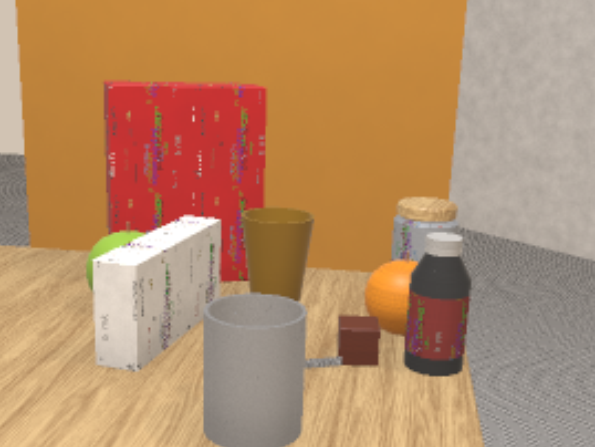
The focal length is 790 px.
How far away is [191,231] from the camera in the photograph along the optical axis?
0.729 m

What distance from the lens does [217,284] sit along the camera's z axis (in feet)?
2.594

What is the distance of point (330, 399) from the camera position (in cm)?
60.3

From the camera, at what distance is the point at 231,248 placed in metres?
0.875

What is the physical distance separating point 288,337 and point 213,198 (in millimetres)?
368

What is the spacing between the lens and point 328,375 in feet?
2.124

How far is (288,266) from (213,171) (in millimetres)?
138

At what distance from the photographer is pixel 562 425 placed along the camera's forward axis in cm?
188.9

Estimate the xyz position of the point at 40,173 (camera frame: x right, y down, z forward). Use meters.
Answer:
(-0.430, -0.083, 1.327)

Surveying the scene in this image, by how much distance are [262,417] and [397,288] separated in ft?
0.767

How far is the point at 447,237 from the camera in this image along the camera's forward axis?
0.648 m

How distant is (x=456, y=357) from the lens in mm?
654

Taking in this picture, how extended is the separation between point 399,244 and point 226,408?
38.6 centimetres

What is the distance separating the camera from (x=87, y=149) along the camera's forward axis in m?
1.307

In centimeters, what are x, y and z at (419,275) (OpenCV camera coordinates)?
(10.0, 4.3, 64.7)

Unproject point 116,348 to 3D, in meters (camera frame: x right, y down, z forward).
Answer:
(-0.148, 0.102, 0.640)

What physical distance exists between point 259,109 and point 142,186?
0.488ft
